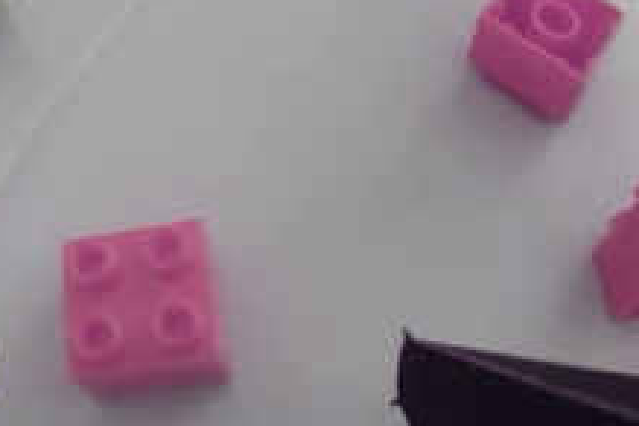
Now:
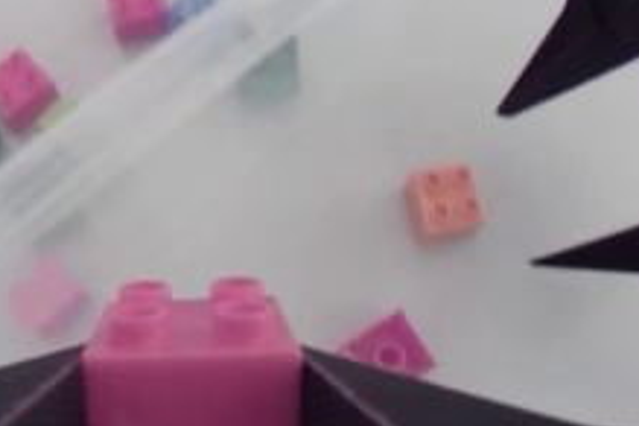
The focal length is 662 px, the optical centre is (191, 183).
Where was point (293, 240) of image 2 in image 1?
out of view
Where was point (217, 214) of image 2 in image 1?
out of view
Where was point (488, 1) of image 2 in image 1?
out of view
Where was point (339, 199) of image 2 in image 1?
out of view
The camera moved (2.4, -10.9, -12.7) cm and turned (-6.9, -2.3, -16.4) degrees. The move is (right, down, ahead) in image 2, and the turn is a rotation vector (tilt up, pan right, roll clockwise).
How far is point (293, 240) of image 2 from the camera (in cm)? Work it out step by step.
In image 1: out of view, so can't triangulate
Depth: about 31.2 cm
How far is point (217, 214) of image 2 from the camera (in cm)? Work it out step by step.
In image 1: out of view, so can't triangulate
Depth: about 32.0 cm
